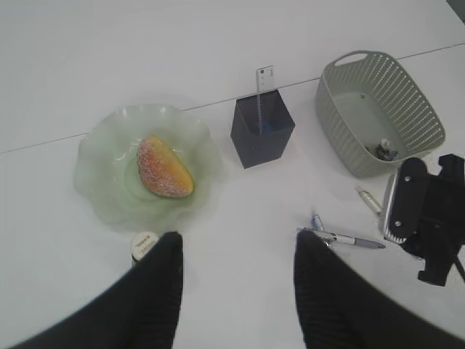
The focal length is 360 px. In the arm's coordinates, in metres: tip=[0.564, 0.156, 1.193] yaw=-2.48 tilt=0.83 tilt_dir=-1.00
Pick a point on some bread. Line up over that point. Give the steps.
Bread: at (165, 167)
Where the gripper would land: (205, 320)
Offset right in the picture ≈ -0.071 m
Offset up in the picture ≈ 0.207 m
Picture right, in the arm's axes = (cos(yaw), sin(yaw)) = (cos(-2.48), sin(-2.48)) = (-0.789, -0.614)
Picture up, in the arm's axes = (-sin(yaw), cos(yaw)) = (0.614, -0.789)
Move = offset right × picture right + offset up × picture up = -0.071 × (-0.789, -0.614) + 0.207 × (0.614, -0.789) = (0.183, -0.120) m
New position = tip + move = (0.564, 0.156) + (0.183, -0.120) = (0.747, 0.036) m
Distance to move = √(0.183² + (-0.120)²) = 0.219 m
Lined up before moving (within 0.02 m)? 0.219 ≥ 0.02, so no
